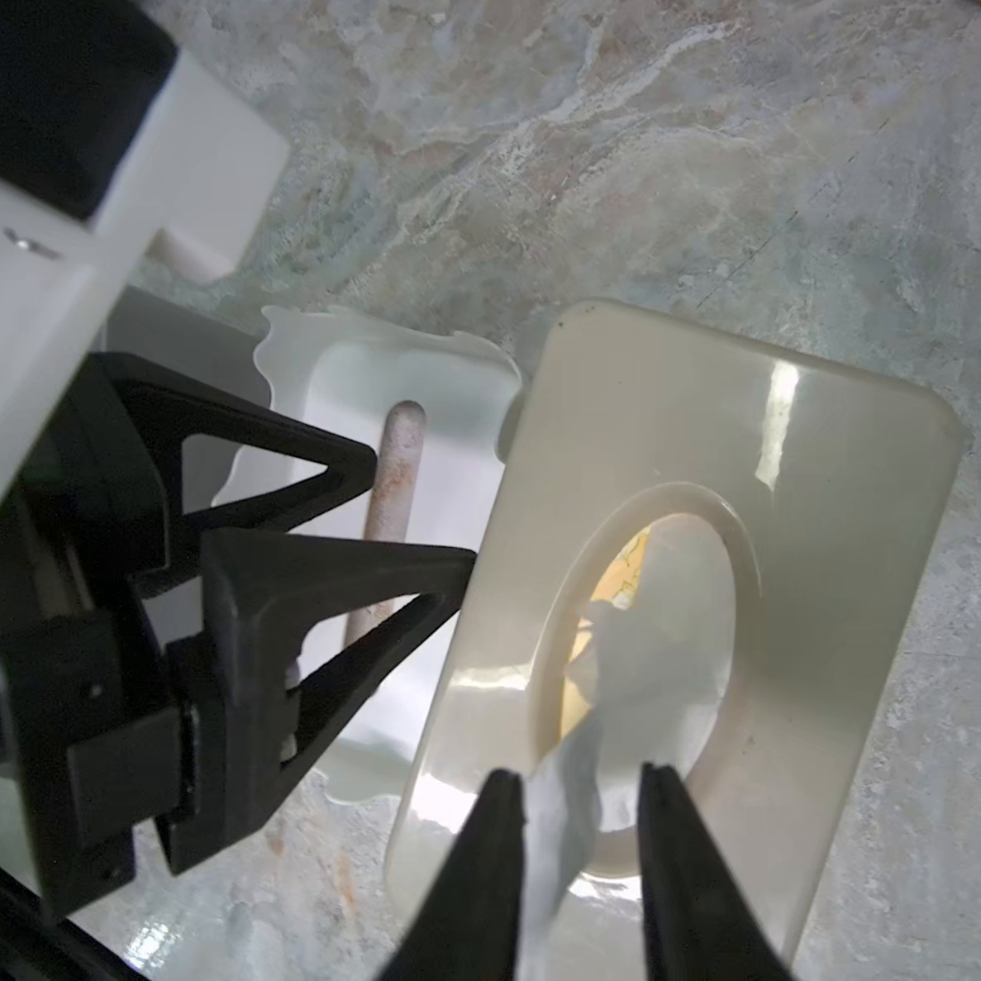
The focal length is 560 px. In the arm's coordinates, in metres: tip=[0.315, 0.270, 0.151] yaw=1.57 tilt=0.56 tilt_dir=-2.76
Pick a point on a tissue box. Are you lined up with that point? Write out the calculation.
Tissue box: at (835, 523)
Going straight down, the gripper lands at: (651, 627)
Gap right in the picture ≈ 0.054 m
Gap up in the picture ≈ 0.044 m
Picture right, in the arm's axes = (cos(yaw), sin(yaw)) = (cos(1.57), sin(1.57)) = (0.001, 1.000)
Picture up, in the arm's axes = (-sin(yaw), cos(yaw)) = (-1.000, 0.001)
Move = gap right × picture right + gap up × picture up = 0.054 × (0.001, 1.000) + 0.044 × (-1.000, 0.001) = (-0.044, 0.054) m
Target = tip + move = (0.315, 0.270) + (-0.044, 0.054) = (0.271, 0.324) m
Length of the move = √((-0.044)² + 0.054²) = 0.070 m
Lined up (within 0.02 m)? 0.070 ≥ 0.02, so no
